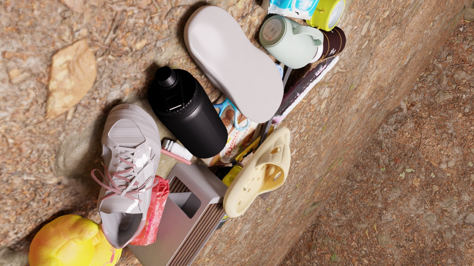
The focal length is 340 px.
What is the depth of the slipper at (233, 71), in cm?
60.2
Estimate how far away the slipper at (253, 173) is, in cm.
75.9
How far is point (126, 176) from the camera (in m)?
0.47
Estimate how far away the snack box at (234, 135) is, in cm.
79.0
